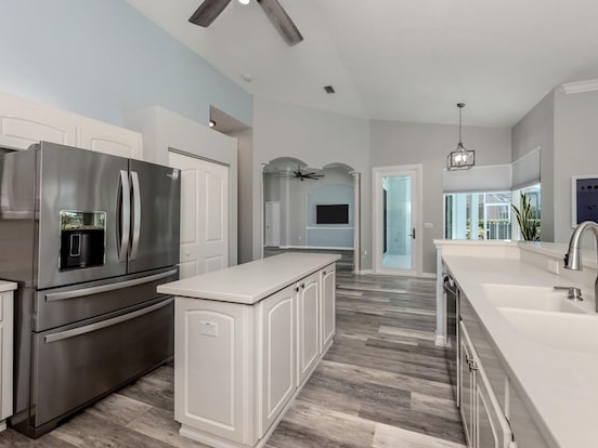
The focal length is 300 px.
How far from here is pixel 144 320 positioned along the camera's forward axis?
2.30 meters

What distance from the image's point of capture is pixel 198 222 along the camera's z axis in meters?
3.31

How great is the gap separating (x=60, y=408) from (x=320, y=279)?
1782 mm

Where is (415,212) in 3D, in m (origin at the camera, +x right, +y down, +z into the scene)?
(2.43, -0.23, 6.17)

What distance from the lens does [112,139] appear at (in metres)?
2.59

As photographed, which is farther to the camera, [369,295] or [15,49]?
[369,295]

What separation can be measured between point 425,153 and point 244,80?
3.73 metres

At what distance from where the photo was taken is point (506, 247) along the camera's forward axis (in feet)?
8.64

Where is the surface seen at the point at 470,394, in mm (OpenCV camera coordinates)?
(771, 764, 1305)

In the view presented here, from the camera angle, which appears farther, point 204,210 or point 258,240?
point 258,240

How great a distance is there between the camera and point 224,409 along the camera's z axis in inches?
61.2

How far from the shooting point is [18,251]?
180 cm

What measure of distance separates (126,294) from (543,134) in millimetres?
5435

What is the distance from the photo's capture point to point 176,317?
1666 mm

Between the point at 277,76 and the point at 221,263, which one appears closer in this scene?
the point at 221,263

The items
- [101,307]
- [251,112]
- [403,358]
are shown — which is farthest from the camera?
[251,112]

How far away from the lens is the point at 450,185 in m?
5.93

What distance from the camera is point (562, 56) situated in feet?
10.2

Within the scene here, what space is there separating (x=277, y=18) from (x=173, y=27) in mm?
1735

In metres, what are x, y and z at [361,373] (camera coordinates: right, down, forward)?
(0.50, 1.19, 2.34)

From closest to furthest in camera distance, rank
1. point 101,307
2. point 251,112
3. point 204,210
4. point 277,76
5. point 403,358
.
point 101,307 < point 403,358 < point 204,210 < point 277,76 < point 251,112

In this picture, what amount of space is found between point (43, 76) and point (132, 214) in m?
1.42

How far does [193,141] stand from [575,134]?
4.72 metres
